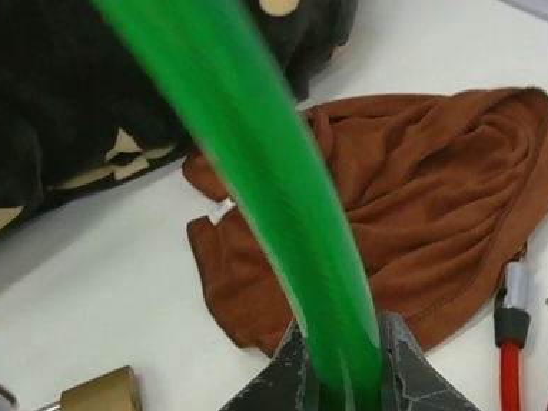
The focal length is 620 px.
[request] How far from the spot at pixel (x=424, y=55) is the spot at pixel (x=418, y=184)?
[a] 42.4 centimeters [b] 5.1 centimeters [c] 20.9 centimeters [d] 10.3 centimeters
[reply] c
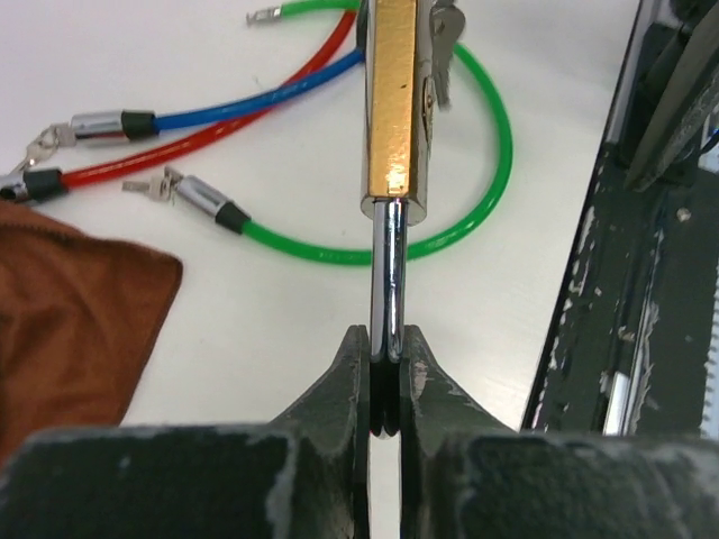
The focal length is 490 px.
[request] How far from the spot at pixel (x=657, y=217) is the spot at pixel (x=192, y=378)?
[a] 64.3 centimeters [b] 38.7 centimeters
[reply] b
